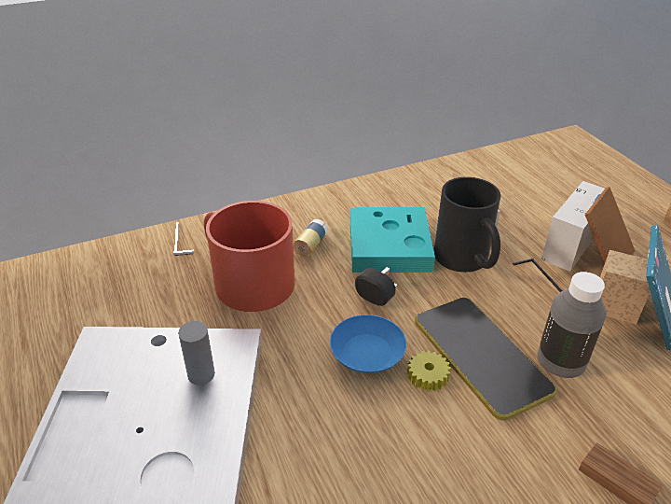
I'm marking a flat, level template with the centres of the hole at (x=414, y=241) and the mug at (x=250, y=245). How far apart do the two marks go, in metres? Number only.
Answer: 0.20
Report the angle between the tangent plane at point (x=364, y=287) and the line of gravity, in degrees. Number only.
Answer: 0
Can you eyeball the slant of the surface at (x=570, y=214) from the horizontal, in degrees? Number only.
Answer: 0
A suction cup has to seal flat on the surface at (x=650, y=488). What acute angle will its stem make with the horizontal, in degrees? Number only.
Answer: 90
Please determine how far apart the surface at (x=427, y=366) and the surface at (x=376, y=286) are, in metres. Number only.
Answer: 0.11
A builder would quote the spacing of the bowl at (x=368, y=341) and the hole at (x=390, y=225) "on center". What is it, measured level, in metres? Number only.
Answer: 0.21
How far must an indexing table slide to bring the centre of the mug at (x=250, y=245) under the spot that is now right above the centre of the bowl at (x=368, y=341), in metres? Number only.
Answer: 0.17
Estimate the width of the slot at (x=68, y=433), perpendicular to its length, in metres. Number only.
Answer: 0.05
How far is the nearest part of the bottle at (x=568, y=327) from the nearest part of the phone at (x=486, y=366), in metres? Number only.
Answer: 0.01
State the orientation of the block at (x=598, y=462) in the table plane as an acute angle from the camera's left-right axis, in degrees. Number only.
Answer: 45
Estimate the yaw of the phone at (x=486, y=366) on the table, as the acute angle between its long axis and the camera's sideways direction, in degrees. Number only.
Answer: 63
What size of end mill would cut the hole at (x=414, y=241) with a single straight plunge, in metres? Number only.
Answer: 0.03
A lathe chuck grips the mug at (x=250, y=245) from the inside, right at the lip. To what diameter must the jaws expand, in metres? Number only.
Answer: 0.09
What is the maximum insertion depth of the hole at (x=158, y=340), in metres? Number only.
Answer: 0.01
